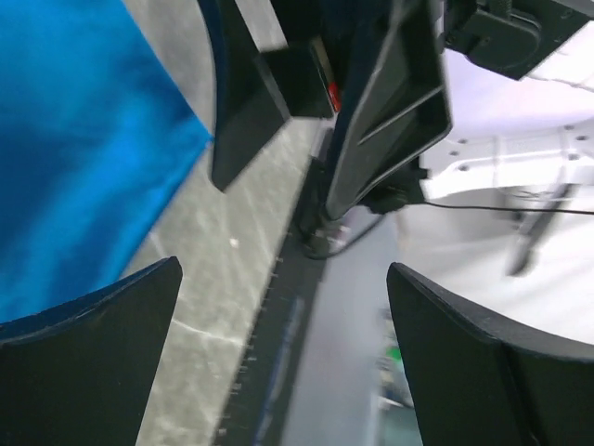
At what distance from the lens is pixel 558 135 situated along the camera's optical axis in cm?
37.1

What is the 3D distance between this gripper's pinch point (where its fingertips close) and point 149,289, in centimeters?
5.2

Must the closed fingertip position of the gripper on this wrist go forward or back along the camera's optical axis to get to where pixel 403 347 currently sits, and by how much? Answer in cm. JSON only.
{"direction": "back", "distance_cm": 2.5}

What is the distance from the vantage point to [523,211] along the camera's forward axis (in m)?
0.815

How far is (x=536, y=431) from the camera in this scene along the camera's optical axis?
0.060 metres

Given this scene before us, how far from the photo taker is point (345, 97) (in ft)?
0.513

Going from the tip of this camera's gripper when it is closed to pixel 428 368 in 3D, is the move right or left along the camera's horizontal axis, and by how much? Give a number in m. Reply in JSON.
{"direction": "right", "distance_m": 0.043}

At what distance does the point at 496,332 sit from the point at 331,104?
0.183 m

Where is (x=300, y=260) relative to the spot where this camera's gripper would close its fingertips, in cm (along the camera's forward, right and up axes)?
(31.4, 1.2, -2.7)

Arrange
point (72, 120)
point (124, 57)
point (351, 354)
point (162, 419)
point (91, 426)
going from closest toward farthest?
1. point (91, 426)
2. point (72, 120)
3. point (124, 57)
4. point (162, 419)
5. point (351, 354)

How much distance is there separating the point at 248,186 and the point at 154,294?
25.5 centimetres

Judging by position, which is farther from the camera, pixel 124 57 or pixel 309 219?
pixel 309 219

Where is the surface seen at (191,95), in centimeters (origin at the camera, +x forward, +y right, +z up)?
(30.0, -8.6, 10.8)

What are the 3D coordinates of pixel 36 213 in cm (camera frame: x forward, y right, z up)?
(18.8, -13.6, 0.6)

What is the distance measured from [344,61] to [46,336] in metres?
0.203

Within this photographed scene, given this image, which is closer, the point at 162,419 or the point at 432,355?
the point at 432,355

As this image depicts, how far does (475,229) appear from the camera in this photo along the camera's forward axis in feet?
3.659

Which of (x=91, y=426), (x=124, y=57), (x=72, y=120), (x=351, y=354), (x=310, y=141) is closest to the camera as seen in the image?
(x=91, y=426)

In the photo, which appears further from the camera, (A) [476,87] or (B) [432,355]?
(A) [476,87]

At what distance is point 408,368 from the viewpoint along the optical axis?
0.390 feet

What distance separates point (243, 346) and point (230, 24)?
0.903 ft

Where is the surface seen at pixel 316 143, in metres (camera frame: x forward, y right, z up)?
(0.533, 0.031, 0.120)

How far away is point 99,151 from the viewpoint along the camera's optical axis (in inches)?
8.71

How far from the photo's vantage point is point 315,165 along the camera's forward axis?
20.38 inches

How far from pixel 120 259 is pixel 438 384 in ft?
0.668

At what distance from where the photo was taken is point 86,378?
0.085 metres

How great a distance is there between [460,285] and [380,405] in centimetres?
74.9
